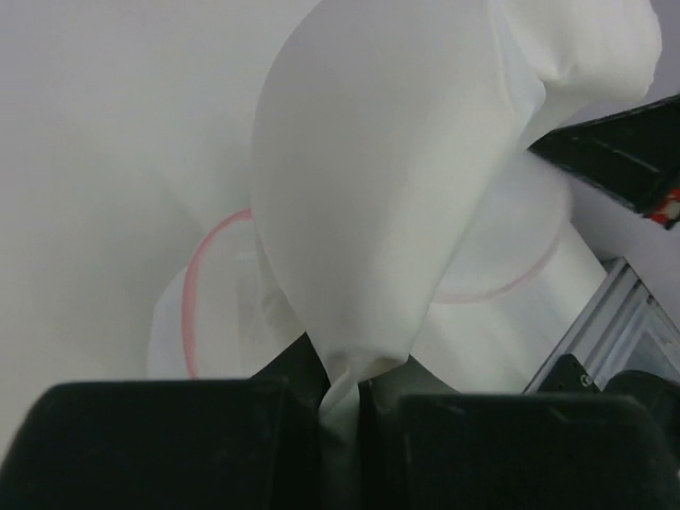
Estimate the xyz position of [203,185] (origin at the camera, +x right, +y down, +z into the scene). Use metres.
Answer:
(-0.131, -0.065, 0.382)

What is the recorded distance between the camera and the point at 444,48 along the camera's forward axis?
9.8 centimetres

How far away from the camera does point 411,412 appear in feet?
0.111

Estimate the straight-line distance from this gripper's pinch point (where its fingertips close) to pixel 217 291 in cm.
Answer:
23.8

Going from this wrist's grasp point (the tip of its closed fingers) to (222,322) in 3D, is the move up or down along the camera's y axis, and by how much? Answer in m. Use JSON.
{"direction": "down", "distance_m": 0.038}

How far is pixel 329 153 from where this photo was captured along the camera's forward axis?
104mm

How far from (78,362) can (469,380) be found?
0.359m

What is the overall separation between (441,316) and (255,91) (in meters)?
0.311

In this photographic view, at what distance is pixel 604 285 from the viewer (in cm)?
57.9

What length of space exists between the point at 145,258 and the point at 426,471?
1.171 ft

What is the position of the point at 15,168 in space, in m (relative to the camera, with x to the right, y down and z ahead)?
(-0.260, -0.069, 0.323)

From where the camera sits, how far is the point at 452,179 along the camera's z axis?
0.308 feet

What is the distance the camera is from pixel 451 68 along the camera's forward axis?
0.318ft

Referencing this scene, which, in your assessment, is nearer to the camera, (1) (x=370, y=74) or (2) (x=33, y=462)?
(2) (x=33, y=462)

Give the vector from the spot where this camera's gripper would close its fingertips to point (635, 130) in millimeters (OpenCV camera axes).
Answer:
(170, -93, 93)

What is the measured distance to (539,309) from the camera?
0.513 meters

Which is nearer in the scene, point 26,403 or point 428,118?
point 428,118

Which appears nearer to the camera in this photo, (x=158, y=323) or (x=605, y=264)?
(x=158, y=323)

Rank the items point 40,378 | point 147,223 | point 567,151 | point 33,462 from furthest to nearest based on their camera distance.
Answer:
point 147,223 > point 40,378 > point 567,151 > point 33,462

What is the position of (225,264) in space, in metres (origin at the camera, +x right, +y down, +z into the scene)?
(-0.106, 0.007, 0.369)

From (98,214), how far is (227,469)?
368 millimetres

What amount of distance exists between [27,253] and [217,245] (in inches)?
5.50

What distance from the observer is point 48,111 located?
0.346 m

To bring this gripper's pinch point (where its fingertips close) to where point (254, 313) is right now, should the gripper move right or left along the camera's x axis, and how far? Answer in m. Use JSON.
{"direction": "left", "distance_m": 0.081}

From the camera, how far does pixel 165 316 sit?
0.335 meters

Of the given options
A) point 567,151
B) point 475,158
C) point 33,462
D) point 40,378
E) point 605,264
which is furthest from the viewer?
point 605,264

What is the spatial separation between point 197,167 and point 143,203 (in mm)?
59
